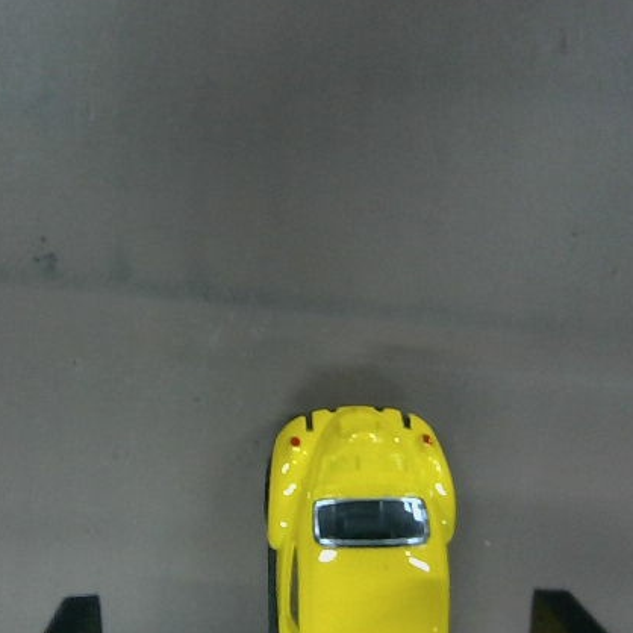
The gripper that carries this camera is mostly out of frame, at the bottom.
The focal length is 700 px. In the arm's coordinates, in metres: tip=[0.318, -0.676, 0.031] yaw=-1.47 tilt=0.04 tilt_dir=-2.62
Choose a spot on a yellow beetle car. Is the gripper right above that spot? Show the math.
Yellow beetle car: pixel (362, 598)
Spot straight below the gripper: (313, 614)
Offset right in the picture: about 0.011 m
Offset up in the picture: about 0.006 m
Picture right, in the arm's axes = (cos(yaw), sin(yaw)) = (cos(-1.47), sin(-1.47)) = (0.101, -0.995)
Picture up, in the arm's axes = (-sin(yaw), cos(yaw)) = (0.995, 0.101)
Move = offset right * picture right + offset up * picture up = 0.011 * (0.101, -0.995) + 0.006 * (0.995, 0.101) = (0.007, -0.010) m
Target = tip + move = (0.318, -0.676) + (0.007, -0.010) = (0.325, -0.686) m
Length of the move = sqrt(0.007^2 + (-0.010)^2) = 0.012 m
Lined up (within 0.02 m)? 0.012 < 0.02, so yes
